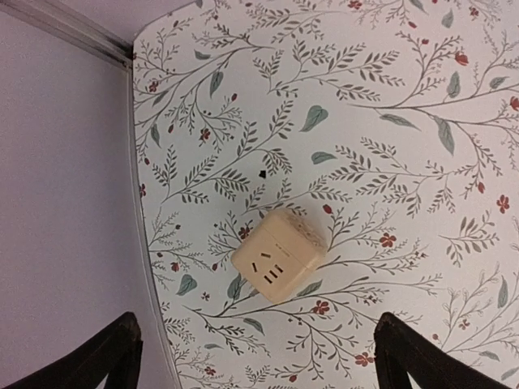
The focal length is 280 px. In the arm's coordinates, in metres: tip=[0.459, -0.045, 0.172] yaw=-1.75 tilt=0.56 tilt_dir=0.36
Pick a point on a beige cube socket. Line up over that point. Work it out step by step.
Beige cube socket: at (281, 251)
Spot straight below the gripper: (304, 266)
Offset right in the image ≈ -0.017 m
Offset up in the image ≈ 0.011 m
Image right, in the arm's axes = (cos(yaw), sin(yaw)) = (cos(-1.75), sin(-1.75)) = (-0.178, -0.984)
Image up, in the arm's axes = (-sin(yaw), cos(yaw)) = (0.984, -0.178)
Move = offset right * image right + offset up * image up = -0.017 * (-0.178, -0.984) + 0.011 * (0.984, -0.178) = (0.014, 0.015) m
Target = tip + move = (0.459, -0.045) + (0.014, 0.015) = (0.473, -0.030) m
Length of the move = sqrt(0.014^2 + 0.015^2) = 0.021 m
Lined up already (within 0.02 m)? 0.021 >= 0.02, so no
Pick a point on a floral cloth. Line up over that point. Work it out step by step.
Floral cloth: at (362, 115)
Spot straight below the gripper: (304, 266)
Offset right in the image ≈ 0.051 m
Offset up in the image ≈ 0.129 m
Image right, in the arm's axes = (cos(yaw), sin(yaw)) = (cos(-1.75), sin(-1.75)) = (-0.178, -0.984)
Image up, in the arm's axes = (-sin(yaw), cos(yaw)) = (0.984, -0.178)
Move = offset right * image right + offset up * image up = 0.051 * (-0.178, -0.984) + 0.129 * (0.984, -0.178) = (0.118, -0.073) m
Target = tip + move = (0.459, -0.045) + (0.118, -0.073) = (0.577, -0.118) m
Length of the move = sqrt(0.118^2 + (-0.073)^2) = 0.139 m
Lined up already (within 0.02 m)? 0.139 >= 0.02, so no
